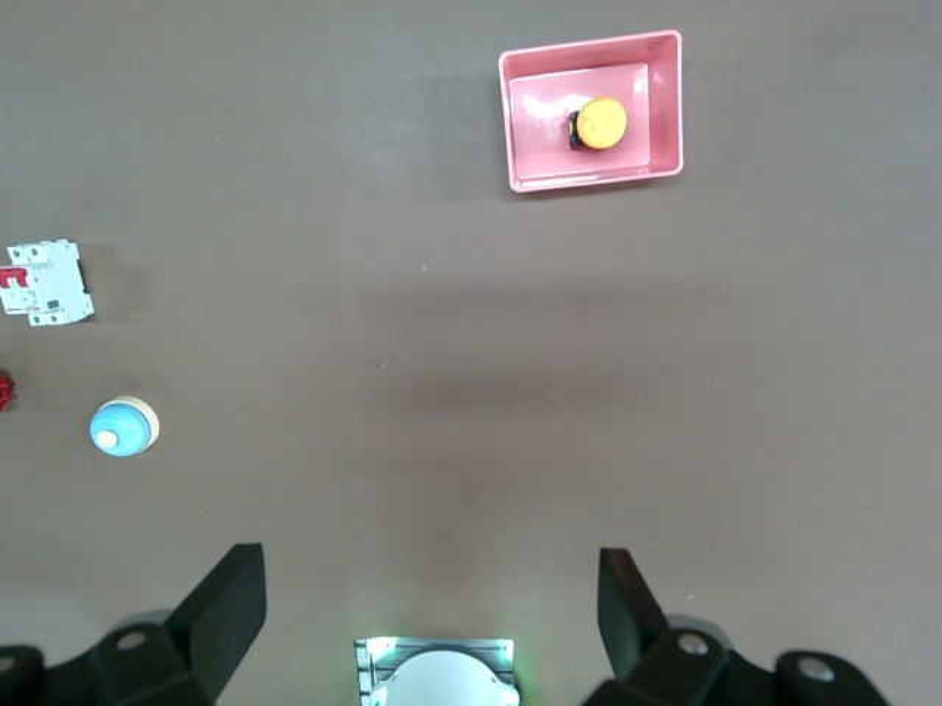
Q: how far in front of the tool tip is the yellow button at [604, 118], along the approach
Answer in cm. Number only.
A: 34.2
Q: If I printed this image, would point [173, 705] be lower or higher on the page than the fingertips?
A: lower
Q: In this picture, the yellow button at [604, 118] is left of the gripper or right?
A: right
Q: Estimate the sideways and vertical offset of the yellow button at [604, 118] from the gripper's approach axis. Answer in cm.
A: 12.3 right; 22.2 up
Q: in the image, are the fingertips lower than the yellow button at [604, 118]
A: yes
